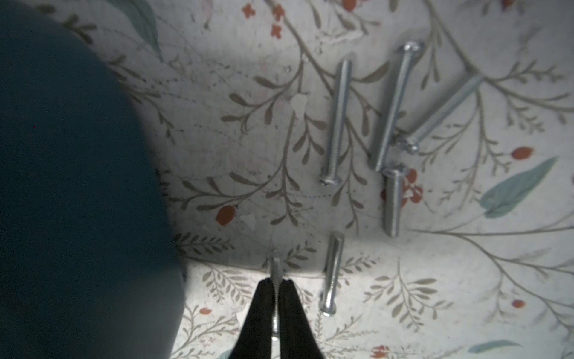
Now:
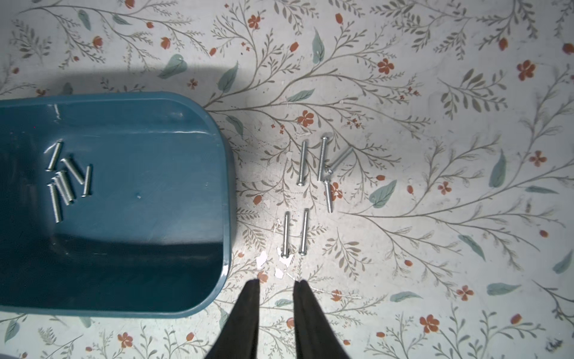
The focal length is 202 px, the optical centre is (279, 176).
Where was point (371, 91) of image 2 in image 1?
out of view
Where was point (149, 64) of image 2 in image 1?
out of view
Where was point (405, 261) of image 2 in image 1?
[514, 302]
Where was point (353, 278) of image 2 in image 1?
[414, 329]
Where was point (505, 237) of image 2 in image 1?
out of view
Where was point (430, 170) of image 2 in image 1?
out of view
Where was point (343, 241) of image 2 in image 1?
[407, 279]
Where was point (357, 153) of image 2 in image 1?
[483, 92]
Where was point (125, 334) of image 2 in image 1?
out of view
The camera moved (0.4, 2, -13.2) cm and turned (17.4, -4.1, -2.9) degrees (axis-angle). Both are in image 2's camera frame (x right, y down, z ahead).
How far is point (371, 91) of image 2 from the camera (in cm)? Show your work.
Same point in image 1: out of view, so can't triangulate
Depth by eye ≈ 20.5 cm
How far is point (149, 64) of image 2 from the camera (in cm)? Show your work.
Same point in image 1: out of view, so can't triangulate
Depth by eye ≈ 21.9 cm
